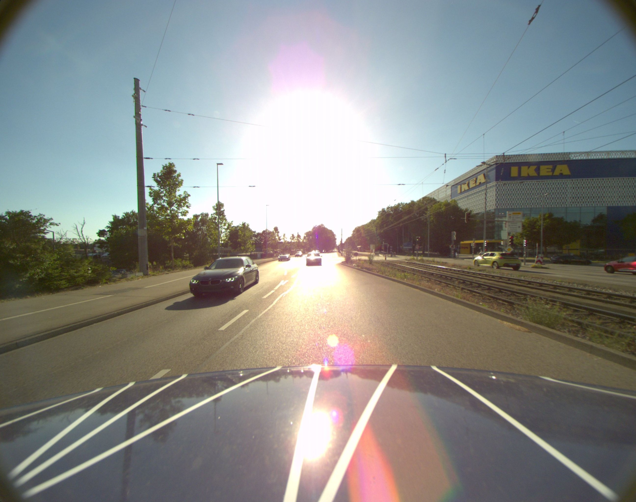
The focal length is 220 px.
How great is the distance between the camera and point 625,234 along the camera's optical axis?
5781 cm

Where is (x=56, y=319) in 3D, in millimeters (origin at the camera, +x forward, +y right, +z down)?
(5758, -6765, 1694)

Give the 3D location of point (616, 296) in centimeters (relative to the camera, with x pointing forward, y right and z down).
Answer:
(797, 1061, 154)

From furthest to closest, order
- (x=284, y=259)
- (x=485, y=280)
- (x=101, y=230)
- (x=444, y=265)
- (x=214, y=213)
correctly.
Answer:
(x=101, y=230)
(x=284, y=259)
(x=214, y=213)
(x=444, y=265)
(x=485, y=280)

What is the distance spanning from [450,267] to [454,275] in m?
5.91

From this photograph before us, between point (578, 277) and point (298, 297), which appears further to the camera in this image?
point (578, 277)

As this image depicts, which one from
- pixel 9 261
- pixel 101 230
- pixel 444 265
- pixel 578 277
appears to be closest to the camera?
pixel 9 261

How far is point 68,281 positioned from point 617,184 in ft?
394

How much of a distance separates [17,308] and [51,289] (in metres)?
2.32

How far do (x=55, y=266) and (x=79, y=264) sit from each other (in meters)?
1.57

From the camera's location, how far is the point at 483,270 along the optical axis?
17654mm

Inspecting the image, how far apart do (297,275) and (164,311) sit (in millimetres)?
8858

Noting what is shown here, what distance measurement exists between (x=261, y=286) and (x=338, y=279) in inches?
154

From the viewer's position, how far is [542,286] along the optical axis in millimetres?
10724

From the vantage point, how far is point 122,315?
6.22 meters

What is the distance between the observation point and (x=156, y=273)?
15.2 m

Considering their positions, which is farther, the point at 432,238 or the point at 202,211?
the point at 202,211

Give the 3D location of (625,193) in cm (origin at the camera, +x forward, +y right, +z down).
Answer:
(6835, 9380, -1848)

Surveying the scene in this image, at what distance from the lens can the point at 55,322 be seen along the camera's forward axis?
5546mm

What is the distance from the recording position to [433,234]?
66.4 meters

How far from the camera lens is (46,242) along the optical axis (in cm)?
920

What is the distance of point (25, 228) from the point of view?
818cm

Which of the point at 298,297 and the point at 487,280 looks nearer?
the point at 298,297
